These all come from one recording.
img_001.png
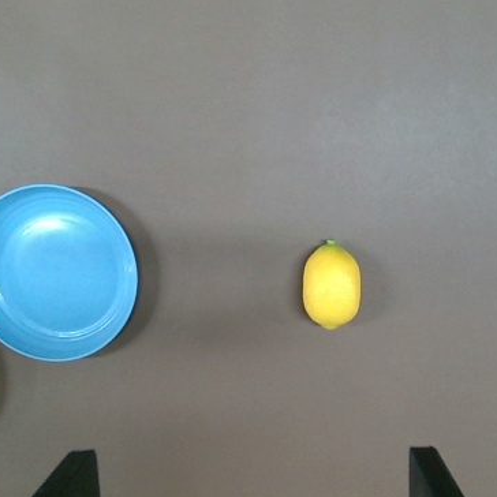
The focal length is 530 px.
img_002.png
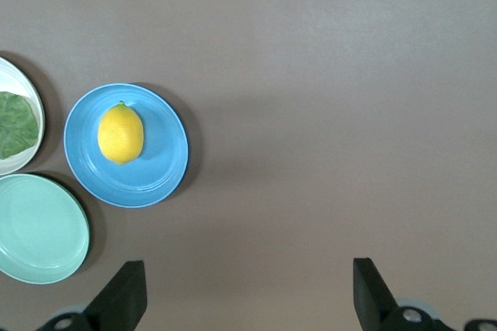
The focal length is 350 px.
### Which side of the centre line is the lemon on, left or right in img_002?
Left.

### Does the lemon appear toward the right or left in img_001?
Right.

